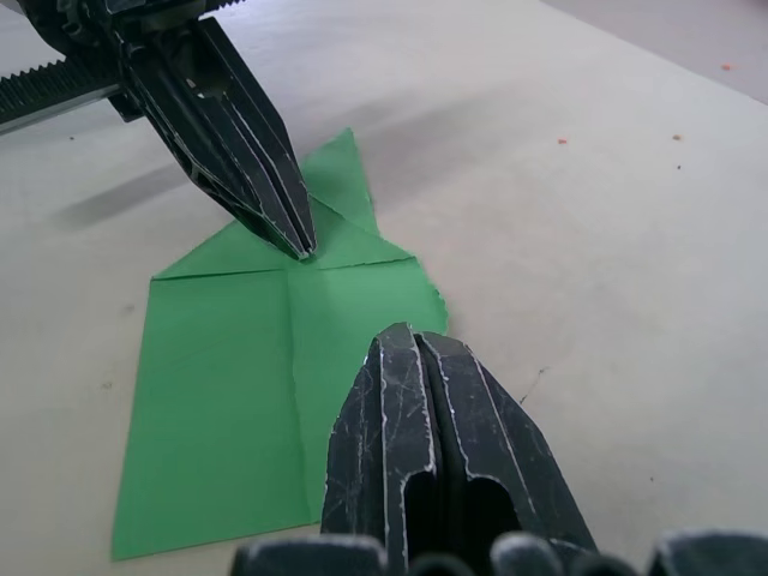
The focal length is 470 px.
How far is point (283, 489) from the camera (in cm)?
10.7
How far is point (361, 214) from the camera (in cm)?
16.2
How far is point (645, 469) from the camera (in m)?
0.11
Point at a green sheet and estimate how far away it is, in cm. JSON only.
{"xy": [255, 345], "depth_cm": 13.0}
